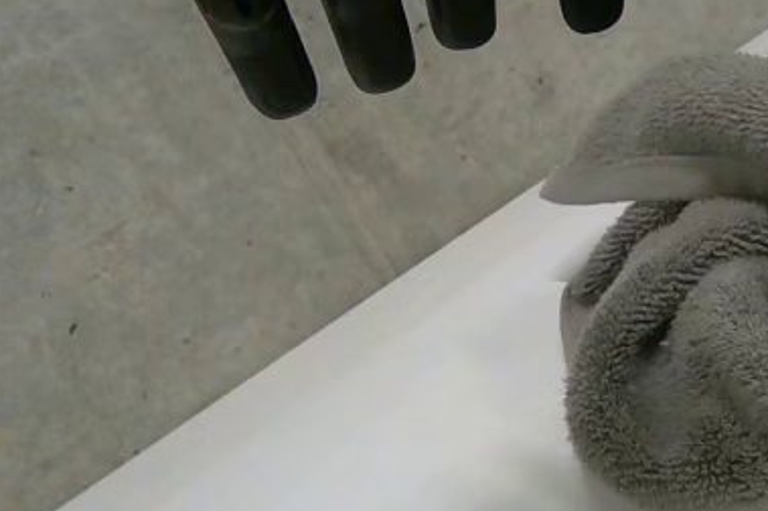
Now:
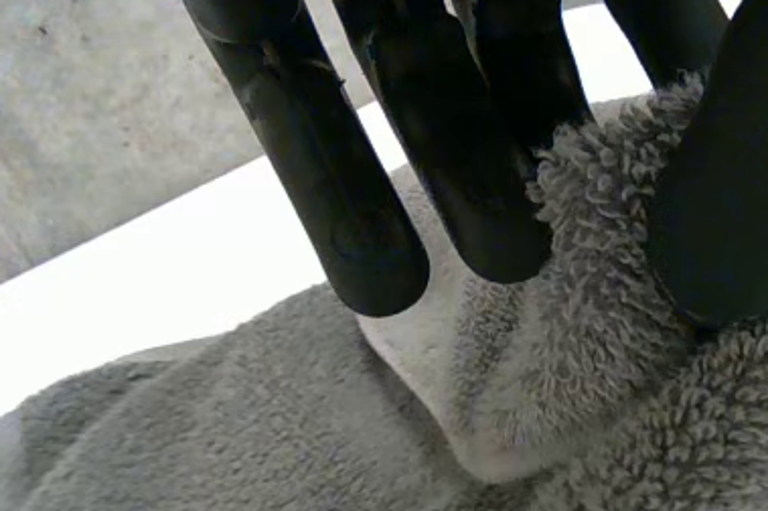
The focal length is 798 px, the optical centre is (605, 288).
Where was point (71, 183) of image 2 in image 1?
[424, 197]
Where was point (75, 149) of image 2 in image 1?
[425, 165]
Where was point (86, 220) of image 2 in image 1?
[437, 230]
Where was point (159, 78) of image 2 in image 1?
[486, 92]
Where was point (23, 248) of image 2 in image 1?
[390, 259]
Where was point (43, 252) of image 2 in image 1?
[407, 259]
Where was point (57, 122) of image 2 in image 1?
[410, 143]
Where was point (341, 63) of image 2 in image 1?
[641, 59]
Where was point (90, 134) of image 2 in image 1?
[435, 151]
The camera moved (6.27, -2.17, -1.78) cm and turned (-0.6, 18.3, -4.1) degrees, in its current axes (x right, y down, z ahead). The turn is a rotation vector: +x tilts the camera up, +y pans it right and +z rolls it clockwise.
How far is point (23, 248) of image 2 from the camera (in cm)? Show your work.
Same point in image 1: (390, 259)
Lens distortion: too large to triangulate
Depth by eye ≈ 60.1 cm
